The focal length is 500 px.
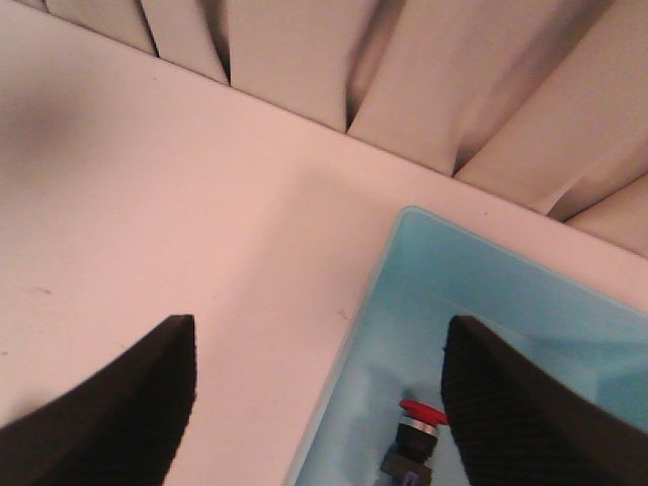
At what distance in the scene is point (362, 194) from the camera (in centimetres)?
49.7

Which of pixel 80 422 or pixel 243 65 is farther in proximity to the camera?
pixel 243 65

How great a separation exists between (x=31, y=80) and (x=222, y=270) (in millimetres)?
265

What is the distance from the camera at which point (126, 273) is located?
42.6 cm

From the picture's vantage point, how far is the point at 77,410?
73 mm

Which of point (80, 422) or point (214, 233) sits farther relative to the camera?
point (214, 233)

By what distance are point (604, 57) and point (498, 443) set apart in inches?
12.49

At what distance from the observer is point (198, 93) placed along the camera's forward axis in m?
0.509

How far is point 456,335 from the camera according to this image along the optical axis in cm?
10.7

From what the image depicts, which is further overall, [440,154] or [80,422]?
[440,154]

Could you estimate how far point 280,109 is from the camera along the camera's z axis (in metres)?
0.518

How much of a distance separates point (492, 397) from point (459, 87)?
1.173 ft

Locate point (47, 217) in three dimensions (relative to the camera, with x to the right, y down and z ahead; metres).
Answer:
(-0.236, -0.012, 0.433)

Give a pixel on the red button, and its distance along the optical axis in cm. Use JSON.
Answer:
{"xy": [422, 415], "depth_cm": 35.4}

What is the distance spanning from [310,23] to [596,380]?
1.280 ft

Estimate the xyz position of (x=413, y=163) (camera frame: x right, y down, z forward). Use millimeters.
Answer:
(97, -71, 521)

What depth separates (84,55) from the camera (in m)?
0.503

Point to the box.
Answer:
[349,349]

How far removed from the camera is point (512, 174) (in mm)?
485
